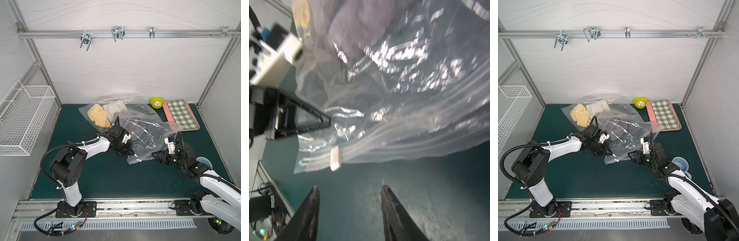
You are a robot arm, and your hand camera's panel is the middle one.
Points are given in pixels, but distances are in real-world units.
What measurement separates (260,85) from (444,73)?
0.206 metres

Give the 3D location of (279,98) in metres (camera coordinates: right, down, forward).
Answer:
(-0.116, -0.027, 0.155)

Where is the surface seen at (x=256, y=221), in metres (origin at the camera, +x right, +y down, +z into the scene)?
(-0.344, 0.289, 0.355)

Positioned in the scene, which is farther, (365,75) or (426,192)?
(365,75)

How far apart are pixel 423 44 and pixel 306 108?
0.163 meters

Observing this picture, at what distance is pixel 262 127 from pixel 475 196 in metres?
0.234

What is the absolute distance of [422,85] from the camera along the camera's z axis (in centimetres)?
16.8

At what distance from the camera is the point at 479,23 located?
0.146m

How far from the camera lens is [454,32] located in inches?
6.10

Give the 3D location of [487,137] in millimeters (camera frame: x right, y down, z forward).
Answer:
(104, 15, 145)

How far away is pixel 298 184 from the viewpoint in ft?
1.045

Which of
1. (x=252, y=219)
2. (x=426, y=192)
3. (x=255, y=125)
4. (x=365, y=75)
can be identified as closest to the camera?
(x=255, y=125)

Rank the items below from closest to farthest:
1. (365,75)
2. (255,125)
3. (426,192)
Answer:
(255,125) → (426,192) → (365,75)

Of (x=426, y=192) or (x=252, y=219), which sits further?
(x=252, y=219)

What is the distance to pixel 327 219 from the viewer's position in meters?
0.241

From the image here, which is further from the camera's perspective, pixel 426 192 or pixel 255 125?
pixel 426 192

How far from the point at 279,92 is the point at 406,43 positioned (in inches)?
6.80

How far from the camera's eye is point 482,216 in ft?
0.461

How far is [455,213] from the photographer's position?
0.150 m

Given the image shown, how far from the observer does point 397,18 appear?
0.624 ft

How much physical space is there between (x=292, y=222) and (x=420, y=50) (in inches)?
7.53

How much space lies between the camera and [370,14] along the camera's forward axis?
0.203 meters

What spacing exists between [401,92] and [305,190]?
28.9 centimetres
